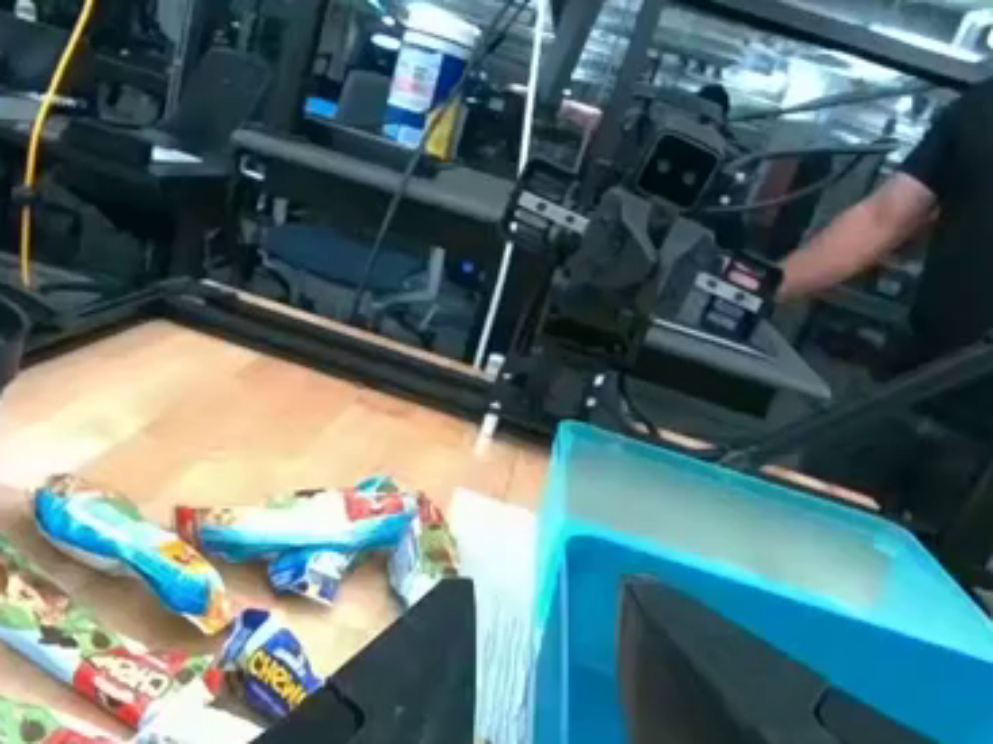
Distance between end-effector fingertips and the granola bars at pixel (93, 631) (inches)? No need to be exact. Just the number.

12

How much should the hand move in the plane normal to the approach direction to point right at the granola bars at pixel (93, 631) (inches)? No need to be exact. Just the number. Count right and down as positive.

(-6, 5)

